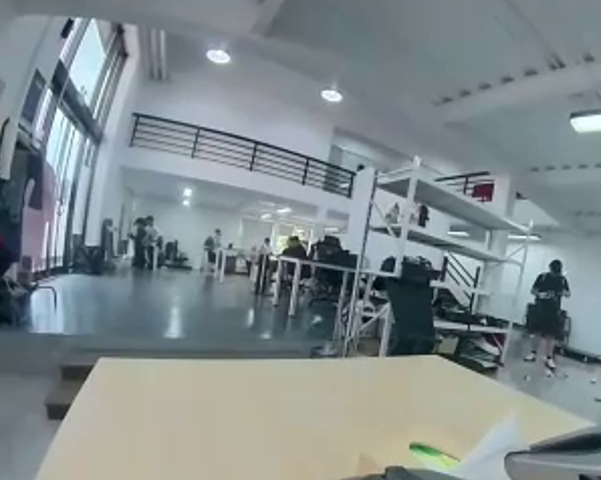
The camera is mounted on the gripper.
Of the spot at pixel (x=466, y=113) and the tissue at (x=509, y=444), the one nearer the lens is the tissue at (x=509, y=444).
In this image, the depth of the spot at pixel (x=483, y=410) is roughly 0.5 m.
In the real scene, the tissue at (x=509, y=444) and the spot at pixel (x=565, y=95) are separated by 2.7 m, point to point.
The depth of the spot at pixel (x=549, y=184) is 3.3 m.
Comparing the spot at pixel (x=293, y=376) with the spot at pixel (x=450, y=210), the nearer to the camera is the spot at pixel (x=293, y=376).
